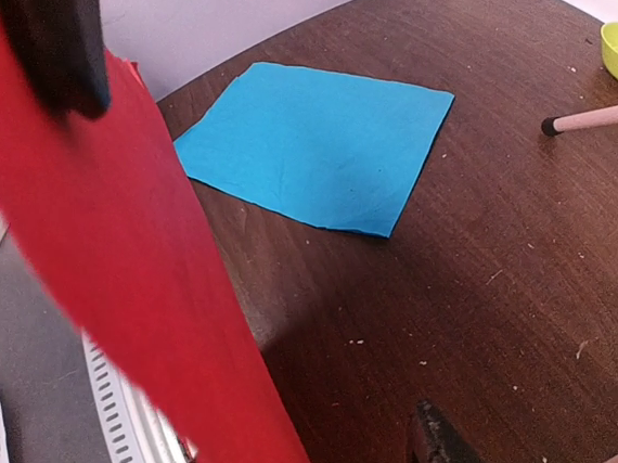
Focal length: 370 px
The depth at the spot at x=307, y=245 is 12.8 inches.
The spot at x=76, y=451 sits 10.7 inches from the camera.
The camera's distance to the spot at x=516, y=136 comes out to 12.7 inches.
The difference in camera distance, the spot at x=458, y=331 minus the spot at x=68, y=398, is -1.9 inches.
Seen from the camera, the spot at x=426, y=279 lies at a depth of 11.1 inches.
